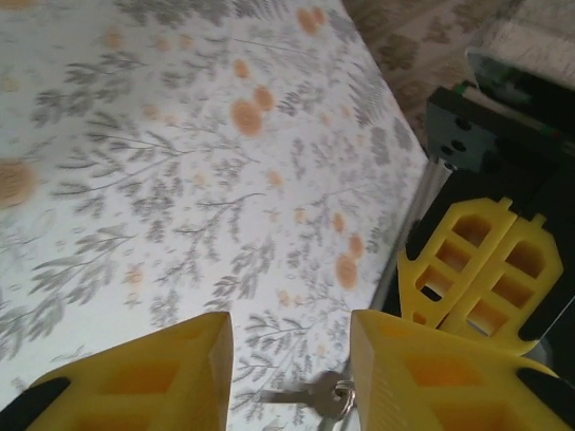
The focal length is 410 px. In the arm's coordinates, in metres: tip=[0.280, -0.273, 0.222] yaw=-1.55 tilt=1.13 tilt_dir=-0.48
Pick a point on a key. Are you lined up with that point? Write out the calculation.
Key: at (297, 396)
Where the gripper would land, going straight down: (24, 361)
Offset right in the picture ≈ 0.223 m
Offset up in the picture ≈ -0.023 m
Picture right, in the arm's axes = (cos(yaw), sin(yaw)) = (cos(-1.55), sin(-1.55)) = (0.021, -1.000)
Picture up, in the arm's axes = (-sin(yaw), cos(yaw)) = (1.000, 0.021)
Move = offset right · picture right + offset up · picture up = 0.223 · (0.021, -1.000) + (-0.023) · (1.000, 0.021) = (-0.018, -0.223) m
New position = tip + move = (0.280, -0.273) + (-0.018, -0.223) = (0.262, -0.496) m
Length of the move = √((-0.018)² + (-0.223)²) = 0.224 m
Lined up (within 0.02 m)? 0.224 ≥ 0.02, so no
